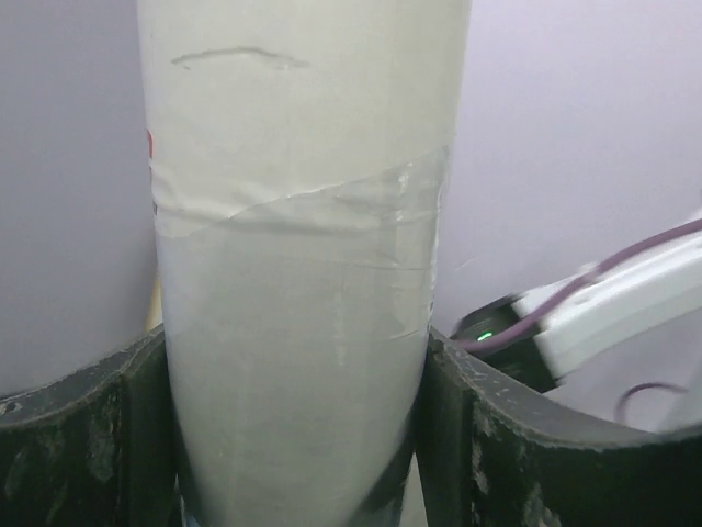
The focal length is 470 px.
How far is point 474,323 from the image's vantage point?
416 mm

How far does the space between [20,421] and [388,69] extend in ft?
0.244

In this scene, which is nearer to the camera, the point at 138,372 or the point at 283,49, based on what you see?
the point at 283,49

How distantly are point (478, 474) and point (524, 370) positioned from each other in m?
0.324

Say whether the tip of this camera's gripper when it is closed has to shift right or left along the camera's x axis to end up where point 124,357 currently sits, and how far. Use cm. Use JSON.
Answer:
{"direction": "left", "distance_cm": 3.4}

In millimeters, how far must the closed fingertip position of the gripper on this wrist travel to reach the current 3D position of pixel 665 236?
353

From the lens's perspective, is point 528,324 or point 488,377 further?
point 528,324

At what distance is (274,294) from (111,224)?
695 mm

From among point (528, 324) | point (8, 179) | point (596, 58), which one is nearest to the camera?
point (528, 324)

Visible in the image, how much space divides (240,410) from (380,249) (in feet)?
0.133

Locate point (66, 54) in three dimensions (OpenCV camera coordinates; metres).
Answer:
(-0.344, -0.253, 0.550)

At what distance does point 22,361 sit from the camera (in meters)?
0.599

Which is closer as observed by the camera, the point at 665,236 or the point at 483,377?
the point at 483,377

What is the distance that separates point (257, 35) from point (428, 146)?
3.4cm

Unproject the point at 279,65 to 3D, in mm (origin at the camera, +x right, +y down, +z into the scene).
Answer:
(-11, -30, 71)

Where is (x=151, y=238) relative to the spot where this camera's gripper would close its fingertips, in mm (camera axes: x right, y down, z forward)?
(-316, -59, 619)

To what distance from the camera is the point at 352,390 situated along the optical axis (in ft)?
0.298

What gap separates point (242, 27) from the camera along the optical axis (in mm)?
70

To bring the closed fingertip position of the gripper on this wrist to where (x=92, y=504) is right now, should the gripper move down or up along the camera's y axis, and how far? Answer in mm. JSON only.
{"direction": "down", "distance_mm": 21}

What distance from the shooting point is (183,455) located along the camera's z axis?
0.105 m

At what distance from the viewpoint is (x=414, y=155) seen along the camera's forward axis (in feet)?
0.269

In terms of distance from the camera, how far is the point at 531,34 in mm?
671

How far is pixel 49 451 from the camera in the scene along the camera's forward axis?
6.1cm

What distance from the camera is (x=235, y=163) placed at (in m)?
0.076

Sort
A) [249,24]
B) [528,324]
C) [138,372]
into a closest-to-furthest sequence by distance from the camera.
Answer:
[249,24], [138,372], [528,324]

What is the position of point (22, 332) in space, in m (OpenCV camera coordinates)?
(-0.429, 0.090, 0.589)

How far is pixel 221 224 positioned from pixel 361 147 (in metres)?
0.027
